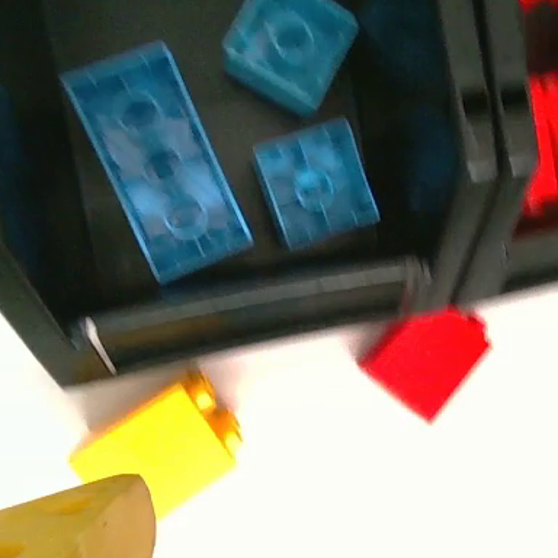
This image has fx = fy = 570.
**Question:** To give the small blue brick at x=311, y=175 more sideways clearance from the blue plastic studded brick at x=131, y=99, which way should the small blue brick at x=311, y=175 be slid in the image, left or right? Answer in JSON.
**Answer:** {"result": "right"}

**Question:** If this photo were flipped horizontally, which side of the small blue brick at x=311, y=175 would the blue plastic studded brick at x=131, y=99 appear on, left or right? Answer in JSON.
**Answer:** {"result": "right"}

